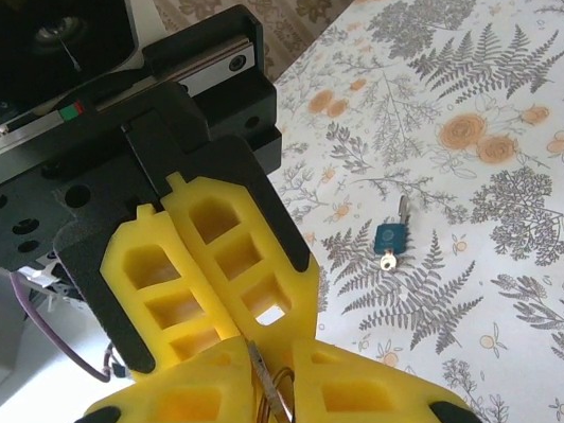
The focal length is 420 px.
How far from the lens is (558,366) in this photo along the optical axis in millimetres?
242

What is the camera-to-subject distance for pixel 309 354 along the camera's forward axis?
0.082 m

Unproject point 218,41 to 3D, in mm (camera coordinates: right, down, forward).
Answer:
(-18, -49, 117)

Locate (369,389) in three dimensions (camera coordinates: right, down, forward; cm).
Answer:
(1.5, 3.1, 7.2)

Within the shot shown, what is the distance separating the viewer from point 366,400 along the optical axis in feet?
0.241

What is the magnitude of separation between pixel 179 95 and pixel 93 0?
1.67 inches

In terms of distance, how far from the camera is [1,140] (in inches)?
3.79

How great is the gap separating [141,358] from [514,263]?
27.2 cm

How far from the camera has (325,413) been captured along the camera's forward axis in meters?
0.062

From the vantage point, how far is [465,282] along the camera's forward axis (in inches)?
11.84

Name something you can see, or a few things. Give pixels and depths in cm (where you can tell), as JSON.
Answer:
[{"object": "thin metal strip", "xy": [261, 367]}, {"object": "key", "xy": [388, 238], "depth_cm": 35.0}, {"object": "floral table", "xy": [520, 73], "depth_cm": 36.8}]

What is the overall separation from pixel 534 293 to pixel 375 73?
0.323 metres

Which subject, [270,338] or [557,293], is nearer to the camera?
[270,338]

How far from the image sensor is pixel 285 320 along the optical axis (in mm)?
100

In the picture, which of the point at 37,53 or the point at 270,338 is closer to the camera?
the point at 37,53

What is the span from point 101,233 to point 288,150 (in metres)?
0.448

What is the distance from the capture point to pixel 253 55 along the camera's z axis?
124mm

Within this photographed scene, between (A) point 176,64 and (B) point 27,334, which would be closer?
(A) point 176,64
